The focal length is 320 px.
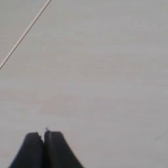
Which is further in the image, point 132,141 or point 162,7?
point 162,7

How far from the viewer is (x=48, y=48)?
483 mm

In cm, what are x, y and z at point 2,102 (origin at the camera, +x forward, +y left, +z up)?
(41.8, 10.6, -2.4)

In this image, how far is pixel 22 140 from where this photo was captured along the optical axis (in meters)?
0.357

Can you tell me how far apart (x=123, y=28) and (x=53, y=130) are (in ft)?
0.634

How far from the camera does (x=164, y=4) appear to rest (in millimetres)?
489

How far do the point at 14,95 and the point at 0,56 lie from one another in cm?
10.8

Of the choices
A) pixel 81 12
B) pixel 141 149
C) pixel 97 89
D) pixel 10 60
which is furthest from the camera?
pixel 81 12

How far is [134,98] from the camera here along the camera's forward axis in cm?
36.5

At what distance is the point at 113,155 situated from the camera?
1.042ft

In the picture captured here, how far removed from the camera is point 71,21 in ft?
1.721

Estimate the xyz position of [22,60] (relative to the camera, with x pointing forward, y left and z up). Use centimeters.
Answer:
(47.7, 9.2, 3.5)

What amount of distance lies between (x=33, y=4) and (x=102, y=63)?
0.250 m

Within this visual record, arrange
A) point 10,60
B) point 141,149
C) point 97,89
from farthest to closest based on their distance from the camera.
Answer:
point 10,60 > point 97,89 > point 141,149

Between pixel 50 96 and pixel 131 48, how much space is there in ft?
0.402

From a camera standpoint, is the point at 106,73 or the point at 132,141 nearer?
the point at 132,141

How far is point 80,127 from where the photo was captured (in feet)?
1.155

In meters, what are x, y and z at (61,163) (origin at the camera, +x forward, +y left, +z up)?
(0.093, 0.007, -0.022)

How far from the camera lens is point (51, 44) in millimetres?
488

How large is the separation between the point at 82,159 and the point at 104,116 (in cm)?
5.7

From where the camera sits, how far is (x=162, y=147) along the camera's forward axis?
1.027ft

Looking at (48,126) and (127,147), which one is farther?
(48,126)
